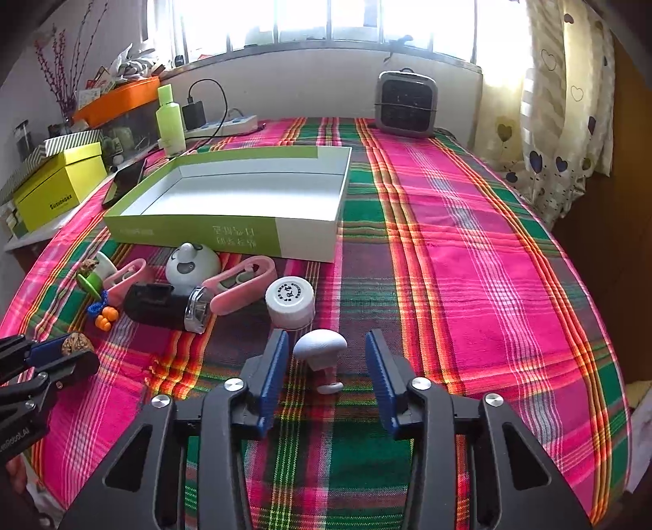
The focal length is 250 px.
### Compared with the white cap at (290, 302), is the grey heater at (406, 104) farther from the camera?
yes

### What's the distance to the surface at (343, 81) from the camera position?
52.3 cm

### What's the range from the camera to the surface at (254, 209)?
22.7 cm

